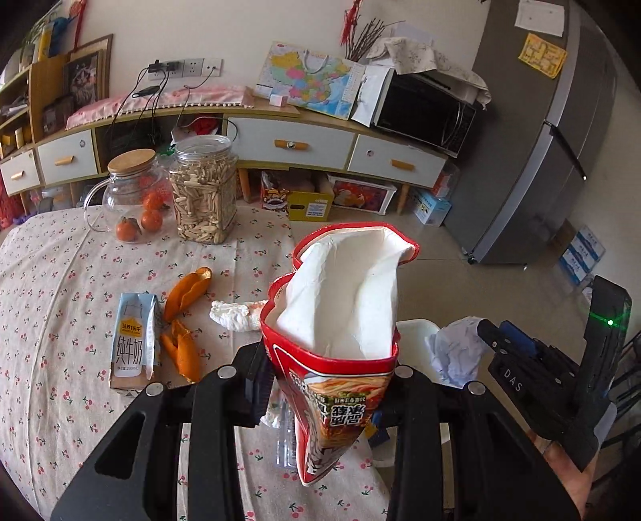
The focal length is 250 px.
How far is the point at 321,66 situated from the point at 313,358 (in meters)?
1.107

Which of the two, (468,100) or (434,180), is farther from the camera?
(434,180)

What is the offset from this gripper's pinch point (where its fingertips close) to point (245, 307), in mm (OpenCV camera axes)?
(-78, 12, 134)

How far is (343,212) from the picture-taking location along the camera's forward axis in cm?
110.0

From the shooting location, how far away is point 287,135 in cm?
79.2

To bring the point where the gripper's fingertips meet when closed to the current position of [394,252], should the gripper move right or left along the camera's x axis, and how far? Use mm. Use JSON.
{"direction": "right", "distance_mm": 32}

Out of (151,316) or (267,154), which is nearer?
(151,316)

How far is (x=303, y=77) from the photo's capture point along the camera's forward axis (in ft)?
2.626

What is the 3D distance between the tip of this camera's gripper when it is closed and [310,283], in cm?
5.0

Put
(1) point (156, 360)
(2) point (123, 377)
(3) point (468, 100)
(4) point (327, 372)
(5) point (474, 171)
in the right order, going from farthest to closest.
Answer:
1. (5) point (474, 171)
2. (3) point (468, 100)
3. (1) point (156, 360)
4. (2) point (123, 377)
5. (4) point (327, 372)

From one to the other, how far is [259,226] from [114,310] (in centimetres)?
27.2

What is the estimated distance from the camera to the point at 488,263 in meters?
1.127

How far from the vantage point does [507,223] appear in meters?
0.845

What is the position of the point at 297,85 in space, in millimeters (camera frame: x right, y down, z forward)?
(-75, -735, 816)

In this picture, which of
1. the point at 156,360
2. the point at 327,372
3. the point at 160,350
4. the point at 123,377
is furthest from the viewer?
the point at 160,350

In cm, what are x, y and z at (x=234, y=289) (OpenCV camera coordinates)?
(-10.6, 3.3, 31.3)

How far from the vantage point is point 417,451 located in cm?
4.3

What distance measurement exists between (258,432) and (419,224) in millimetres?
1236

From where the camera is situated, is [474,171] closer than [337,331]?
No

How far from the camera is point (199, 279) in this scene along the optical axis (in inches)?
11.60

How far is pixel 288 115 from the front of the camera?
74.0 centimetres

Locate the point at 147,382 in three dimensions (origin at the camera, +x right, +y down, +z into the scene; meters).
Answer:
(-0.160, 0.112, 0.174)

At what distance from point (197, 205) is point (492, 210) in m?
1.167

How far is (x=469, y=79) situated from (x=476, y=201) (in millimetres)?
600

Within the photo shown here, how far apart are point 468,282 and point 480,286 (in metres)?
0.079

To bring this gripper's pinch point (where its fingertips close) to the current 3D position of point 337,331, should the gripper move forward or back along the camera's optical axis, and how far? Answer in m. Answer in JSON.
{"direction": "back", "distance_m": 0.052}

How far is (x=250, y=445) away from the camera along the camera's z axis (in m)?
0.186
